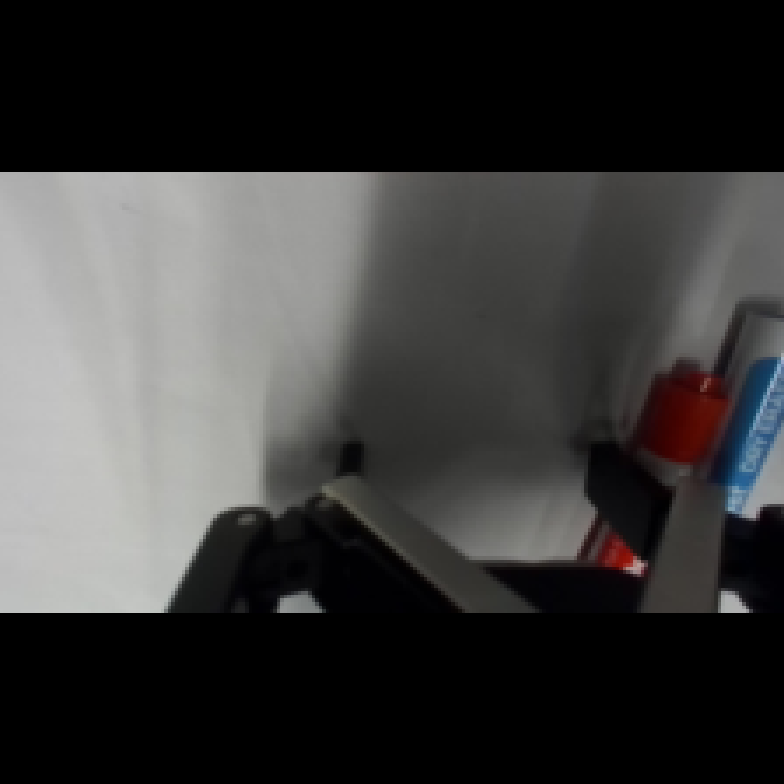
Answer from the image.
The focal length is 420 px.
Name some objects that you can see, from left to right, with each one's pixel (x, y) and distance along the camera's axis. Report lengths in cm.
red marker: [684, 414], 12.5 cm
blue and white marker: [754, 379], 12.7 cm

